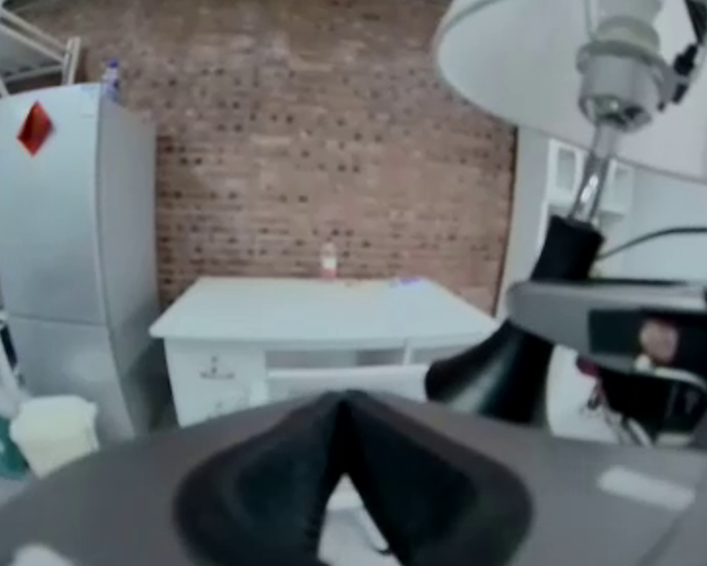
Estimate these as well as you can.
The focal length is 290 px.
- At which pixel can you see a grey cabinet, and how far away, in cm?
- (75, 274), 78 centimetres
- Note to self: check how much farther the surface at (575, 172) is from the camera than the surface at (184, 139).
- 22 centimetres
